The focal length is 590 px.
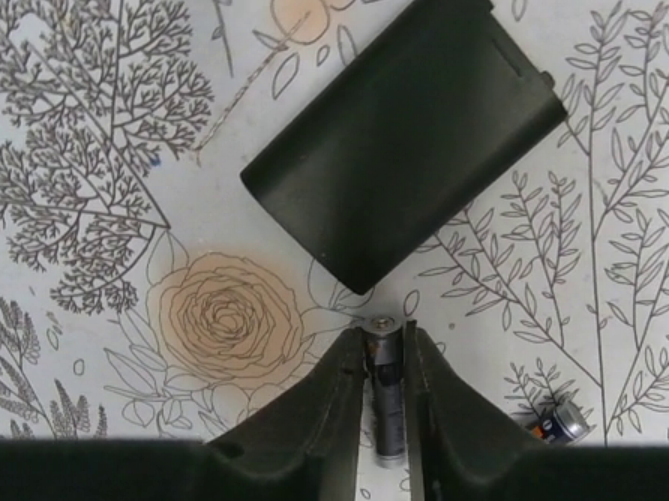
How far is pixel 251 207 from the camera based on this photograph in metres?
0.142

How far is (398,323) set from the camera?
14.6 cm

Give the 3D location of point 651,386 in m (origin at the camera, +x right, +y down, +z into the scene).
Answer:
(0.082, 0.035, 0.145)

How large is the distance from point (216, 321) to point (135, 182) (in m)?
0.040

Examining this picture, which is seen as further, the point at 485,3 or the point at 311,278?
the point at 311,278

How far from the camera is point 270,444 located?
0.252 feet

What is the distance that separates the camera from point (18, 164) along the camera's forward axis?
146mm

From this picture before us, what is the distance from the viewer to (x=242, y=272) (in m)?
0.149

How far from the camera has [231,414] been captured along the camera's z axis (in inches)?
6.54

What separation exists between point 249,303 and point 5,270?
2.51 inches

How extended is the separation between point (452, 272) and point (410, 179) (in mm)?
28

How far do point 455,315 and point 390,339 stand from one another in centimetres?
1.7

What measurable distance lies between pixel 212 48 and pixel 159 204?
0.039 meters

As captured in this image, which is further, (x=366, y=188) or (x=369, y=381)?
(x=369, y=381)

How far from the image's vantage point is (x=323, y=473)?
0.064 meters

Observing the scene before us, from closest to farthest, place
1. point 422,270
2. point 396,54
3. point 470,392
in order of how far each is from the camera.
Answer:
point 470,392 < point 396,54 < point 422,270

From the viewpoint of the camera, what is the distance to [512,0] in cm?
11.7

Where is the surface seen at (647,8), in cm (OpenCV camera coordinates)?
(6.3, -4.9, 11.4)

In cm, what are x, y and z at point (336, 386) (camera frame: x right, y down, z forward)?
(0.0, 2.4, 10.2)

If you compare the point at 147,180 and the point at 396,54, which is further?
the point at 147,180

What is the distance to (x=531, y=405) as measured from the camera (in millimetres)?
152

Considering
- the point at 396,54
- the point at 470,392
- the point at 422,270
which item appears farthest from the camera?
the point at 422,270
